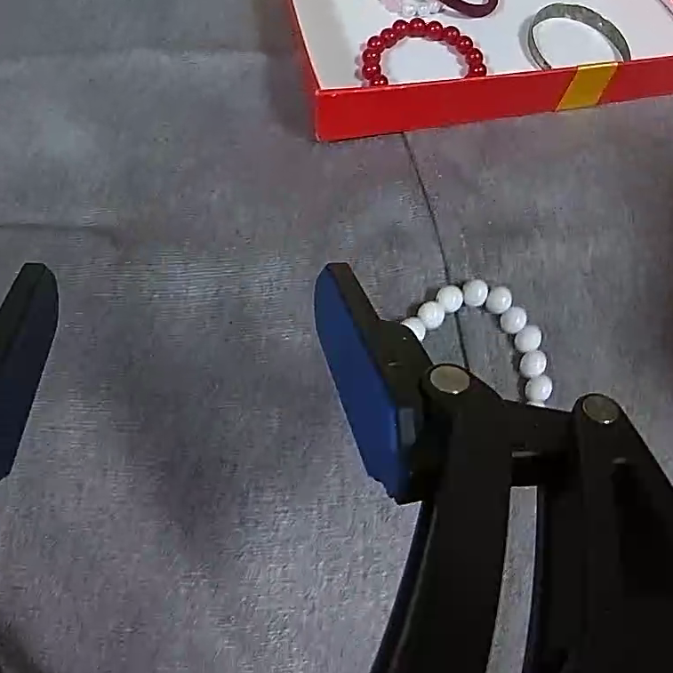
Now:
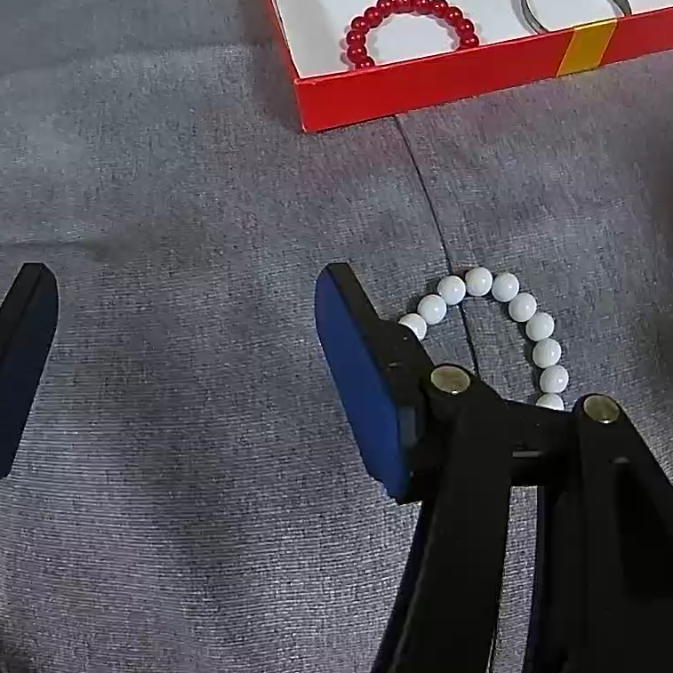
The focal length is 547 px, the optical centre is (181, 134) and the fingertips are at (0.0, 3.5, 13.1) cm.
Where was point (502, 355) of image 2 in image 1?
[491, 363]
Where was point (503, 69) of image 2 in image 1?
[507, 99]
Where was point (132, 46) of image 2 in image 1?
[149, 43]
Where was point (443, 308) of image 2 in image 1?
[441, 315]
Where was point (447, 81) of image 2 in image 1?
[454, 105]
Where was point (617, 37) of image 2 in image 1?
[615, 80]
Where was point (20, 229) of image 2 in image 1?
[31, 211]
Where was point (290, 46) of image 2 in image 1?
[310, 57]
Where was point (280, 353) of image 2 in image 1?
[286, 347]
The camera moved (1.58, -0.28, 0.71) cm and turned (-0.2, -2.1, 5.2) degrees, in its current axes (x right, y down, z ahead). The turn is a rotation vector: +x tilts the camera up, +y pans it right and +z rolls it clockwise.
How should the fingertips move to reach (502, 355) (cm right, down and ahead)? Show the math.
In image 1: (491, 363)
Lens distortion: too large to triangulate
Depth: about 13.9 cm
Right of the camera: about 10.0 cm
Down from the camera: about 6.9 cm
From the fingertips = (right, down, depth) - fingertips = (10.0, 6.9, 13.9) - (0.0, 3.5, 13.1) = (10.0, 3.4, 0.8) cm
Between the fingers? no
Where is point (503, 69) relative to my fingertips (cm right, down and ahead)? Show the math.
In image 1: (507, 99)
Lens distortion: too large to triangulate
Depth: about 19.5 cm
Right of the camera: about 13.2 cm
Down from the camera: about -2.7 cm
From the fingertips = (right, down, depth) - fingertips = (13.2, -2.7, 19.5) - (0.0, 3.5, 13.1) = (13.2, -6.2, 6.4) cm
Between the fingers? no
